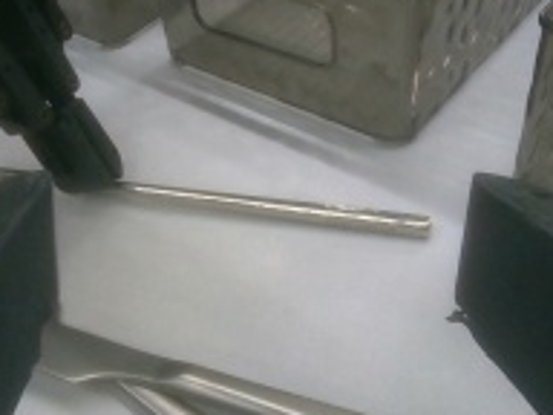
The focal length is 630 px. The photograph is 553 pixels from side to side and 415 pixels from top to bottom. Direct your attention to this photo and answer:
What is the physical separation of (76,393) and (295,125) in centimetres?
15.8

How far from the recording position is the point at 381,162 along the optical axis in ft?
0.920

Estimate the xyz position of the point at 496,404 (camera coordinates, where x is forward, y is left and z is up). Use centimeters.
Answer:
(20.2, -6.6, -5.9)

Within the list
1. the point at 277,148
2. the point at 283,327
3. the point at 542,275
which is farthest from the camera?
the point at 277,148

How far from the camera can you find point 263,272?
0.243 metres

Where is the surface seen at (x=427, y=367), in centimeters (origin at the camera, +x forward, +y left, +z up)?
(21.2, -4.8, -5.1)

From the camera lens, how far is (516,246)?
92 millimetres

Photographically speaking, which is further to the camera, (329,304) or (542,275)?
(329,304)

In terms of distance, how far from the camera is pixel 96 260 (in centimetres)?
25.2

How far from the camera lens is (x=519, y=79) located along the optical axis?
31.3 centimetres

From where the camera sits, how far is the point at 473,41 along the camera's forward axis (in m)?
0.296

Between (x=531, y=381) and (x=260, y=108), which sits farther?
(x=260, y=108)

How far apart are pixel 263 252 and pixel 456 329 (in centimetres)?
7.5

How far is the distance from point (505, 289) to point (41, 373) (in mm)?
175

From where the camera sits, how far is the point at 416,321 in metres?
0.224

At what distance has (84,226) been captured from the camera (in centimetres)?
26.6

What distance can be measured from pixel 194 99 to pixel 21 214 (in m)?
0.251

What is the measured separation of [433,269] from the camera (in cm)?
23.9

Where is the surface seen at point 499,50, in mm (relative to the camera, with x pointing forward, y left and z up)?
(330, -113, 81)

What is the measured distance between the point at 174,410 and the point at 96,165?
0.110m

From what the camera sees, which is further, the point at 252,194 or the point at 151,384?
the point at 252,194

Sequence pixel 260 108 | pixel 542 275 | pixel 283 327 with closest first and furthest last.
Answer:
pixel 542 275 < pixel 283 327 < pixel 260 108

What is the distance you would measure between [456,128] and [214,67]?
12.5cm
